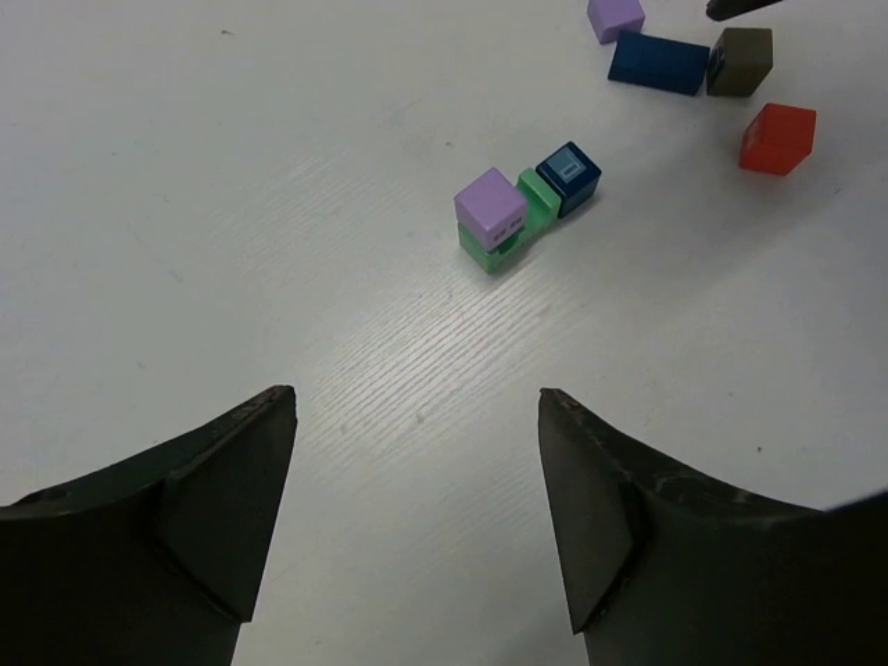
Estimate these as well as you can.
[request] What is the longest dimension of the blue block at (648, 61) in millimetres? A rough figure will do. Digits only.
[reply] 58
[request] Grasp planning: width of the blue block at (648, 61) in millimetres? A rough figure will do. Digits only.
[reply] 32
[request] how wide the purple cube at (491, 207) is in millimetres? A rough figure will do. Digits only.
[reply] 38
[request] From this vantage point, how far off is the green block at (544, 204) in millimetres? A rough figure will do. Digits only.
[reply] 331
[request] what depth is the purple cube at (491, 207) at
Measure in millimetres. A rough figure will do. Digits only.
[reply] 299
